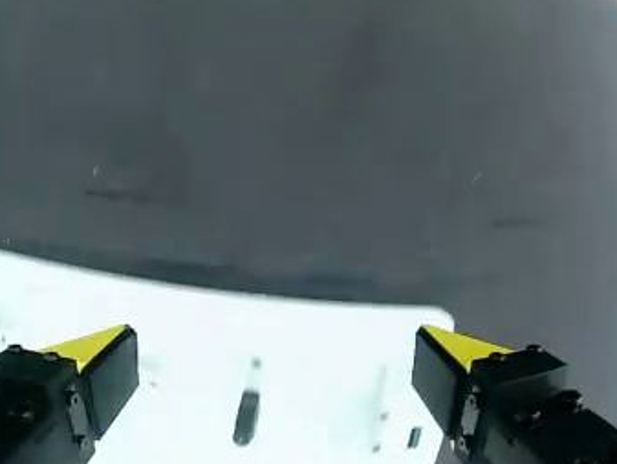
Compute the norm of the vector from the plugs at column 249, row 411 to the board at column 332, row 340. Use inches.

Around 2.0 inches

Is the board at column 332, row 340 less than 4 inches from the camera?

No

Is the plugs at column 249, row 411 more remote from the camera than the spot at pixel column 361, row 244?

No

